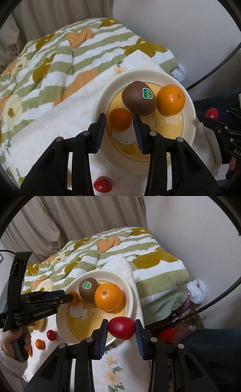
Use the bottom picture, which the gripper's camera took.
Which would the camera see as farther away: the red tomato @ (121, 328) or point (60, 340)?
Point (60, 340).

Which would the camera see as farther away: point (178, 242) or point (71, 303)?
Point (178, 242).

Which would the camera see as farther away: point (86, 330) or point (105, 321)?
Point (86, 330).

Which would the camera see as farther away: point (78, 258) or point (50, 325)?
Point (78, 258).

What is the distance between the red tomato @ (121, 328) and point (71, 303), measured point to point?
0.168 m.

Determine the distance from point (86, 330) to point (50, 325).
0.153 m.

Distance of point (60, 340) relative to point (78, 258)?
0.669 m.

